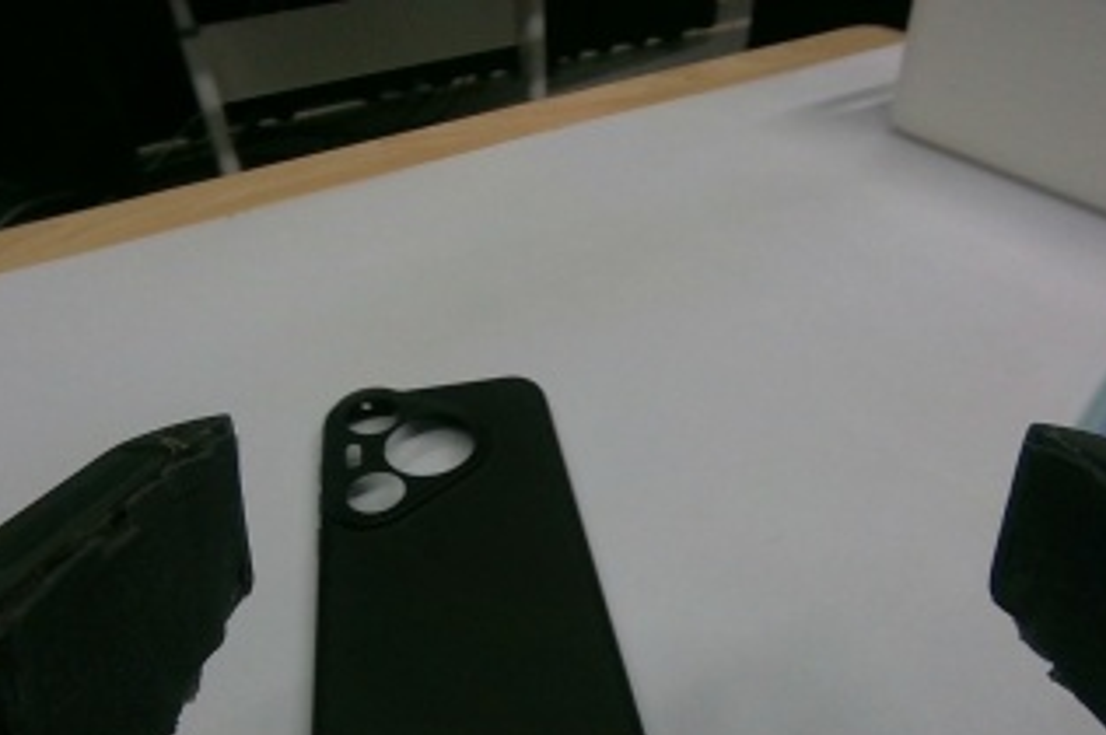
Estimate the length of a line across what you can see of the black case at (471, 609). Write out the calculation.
True size ≈ 7.7 cm
Opposite edges: (320, 609), (607, 609)
Size in the image = 607 - 320 = 287 px
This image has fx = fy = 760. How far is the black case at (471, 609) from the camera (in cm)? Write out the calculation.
Distance from the camera = focal length · true size / size in the image = 760 · 7.7 / 287 = 20.4 cm
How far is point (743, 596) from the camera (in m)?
0.216
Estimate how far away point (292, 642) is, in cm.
20.8
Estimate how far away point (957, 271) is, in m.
0.341
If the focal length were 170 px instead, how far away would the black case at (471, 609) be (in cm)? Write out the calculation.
Distance from the camera = focal length · true size / size in the image = 170 · 7.7 / 287 = 4.6 cm
